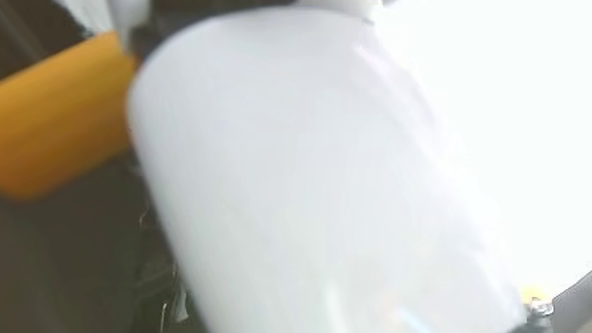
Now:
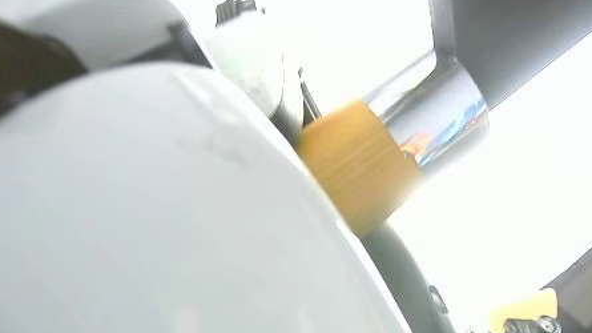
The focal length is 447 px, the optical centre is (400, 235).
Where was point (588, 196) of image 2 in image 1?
out of view
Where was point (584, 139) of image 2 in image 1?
[588, 149]
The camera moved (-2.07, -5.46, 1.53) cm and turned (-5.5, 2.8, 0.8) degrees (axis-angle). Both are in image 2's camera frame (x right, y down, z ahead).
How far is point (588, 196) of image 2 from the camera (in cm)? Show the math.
In image 1: out of view, so can't triangulate
Depth ≈ 70.7 cm
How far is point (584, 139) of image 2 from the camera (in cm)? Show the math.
In image 1: (588, 149)
Lens distortion: small
Without the rotation = (588, 149) rotated by (5.5, -2.8, -0.8) degrees = (565, 103)
Parallax in y = 103 - 139 = -36 px
Pixels from centre = 103 - 235 = -132 px
Depth = (focal length × move down - pixels from centre × move ahead) / parallax = (447 × (-5.46) - (-132) × 1.53) / (-36) = (-2440.62 - (-201.96)) / (-36) = -2238.66 / (-36) = 62.2 cm
